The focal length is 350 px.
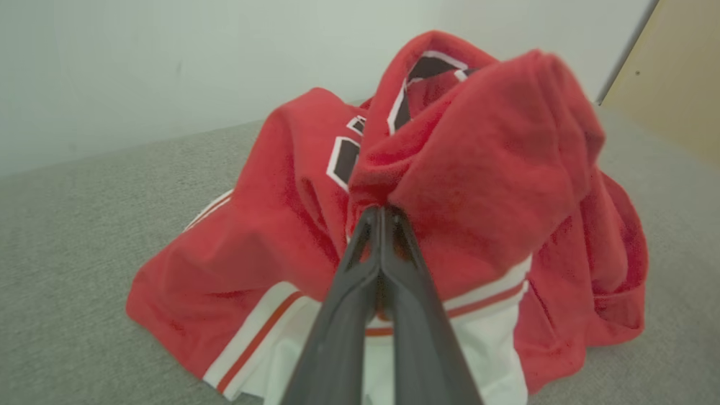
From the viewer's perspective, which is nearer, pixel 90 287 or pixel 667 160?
pixel 90 287

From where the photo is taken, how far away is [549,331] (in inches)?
5.77

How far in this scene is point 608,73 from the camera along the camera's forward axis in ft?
3.349

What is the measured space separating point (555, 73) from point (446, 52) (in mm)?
70

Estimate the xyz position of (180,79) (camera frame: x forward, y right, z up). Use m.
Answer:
(0.402, -0.204, 0.140)

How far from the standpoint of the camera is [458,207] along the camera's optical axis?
3.94 inches

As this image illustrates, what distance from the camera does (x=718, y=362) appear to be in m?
0.185

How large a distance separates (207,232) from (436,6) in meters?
0.543

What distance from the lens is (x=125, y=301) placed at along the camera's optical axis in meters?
0.158

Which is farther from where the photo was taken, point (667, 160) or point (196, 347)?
point (667, 160)

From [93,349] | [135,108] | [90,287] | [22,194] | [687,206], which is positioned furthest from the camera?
[135,108]

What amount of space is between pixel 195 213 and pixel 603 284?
0.220 metres

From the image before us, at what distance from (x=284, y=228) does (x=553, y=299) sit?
11.8cm

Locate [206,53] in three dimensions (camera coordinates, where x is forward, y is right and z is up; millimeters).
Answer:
(401, -174, 170)

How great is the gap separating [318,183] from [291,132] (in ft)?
0.093

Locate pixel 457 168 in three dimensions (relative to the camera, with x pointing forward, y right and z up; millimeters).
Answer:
(96, 27, 9)

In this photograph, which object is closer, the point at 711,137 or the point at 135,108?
the point at 135,108

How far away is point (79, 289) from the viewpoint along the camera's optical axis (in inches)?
6.25

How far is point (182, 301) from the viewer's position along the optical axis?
0.141 meters

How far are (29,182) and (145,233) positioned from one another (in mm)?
95

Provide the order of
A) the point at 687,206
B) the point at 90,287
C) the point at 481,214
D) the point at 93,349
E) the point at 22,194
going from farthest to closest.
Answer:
the point at 687,206, the point at 22,194, the point at 90,287, the point at 93,349, the point at 481,214

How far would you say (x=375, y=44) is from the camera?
0.520m

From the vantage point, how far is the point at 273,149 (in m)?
0.140
